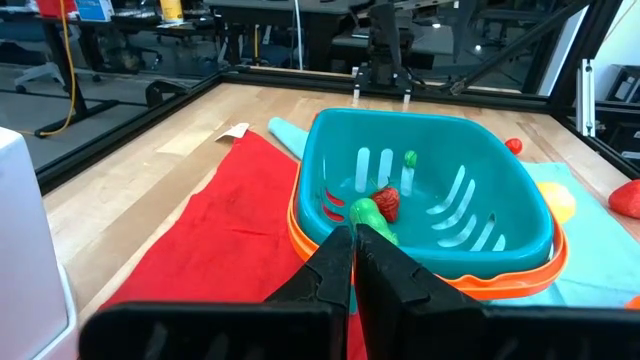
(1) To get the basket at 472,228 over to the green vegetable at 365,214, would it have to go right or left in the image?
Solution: left
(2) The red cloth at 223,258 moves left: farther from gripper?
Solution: yes
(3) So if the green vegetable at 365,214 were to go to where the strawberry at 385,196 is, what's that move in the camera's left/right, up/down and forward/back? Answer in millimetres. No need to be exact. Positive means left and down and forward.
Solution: -25, -15, +39
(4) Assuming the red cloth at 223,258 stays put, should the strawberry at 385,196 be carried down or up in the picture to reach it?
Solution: down
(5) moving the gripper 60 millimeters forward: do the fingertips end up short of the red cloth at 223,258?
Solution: yes
